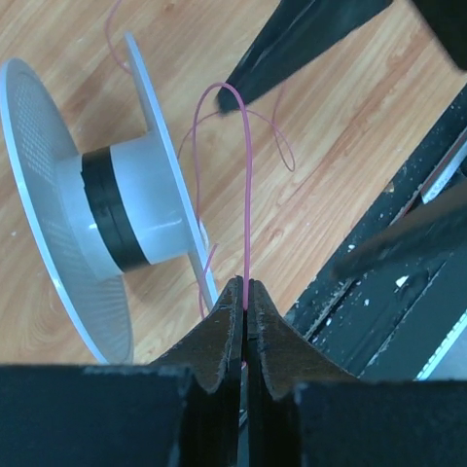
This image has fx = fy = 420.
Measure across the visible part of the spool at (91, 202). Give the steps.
True span: about 6.5 cm
Edge pixels: (30, 225), (180, 170)
Span in pixels = sqrt((180 - 30)^2 + (225 - 170)^2) = 160 px
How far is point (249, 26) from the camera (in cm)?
38.0
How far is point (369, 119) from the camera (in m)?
0.411
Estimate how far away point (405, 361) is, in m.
0.431
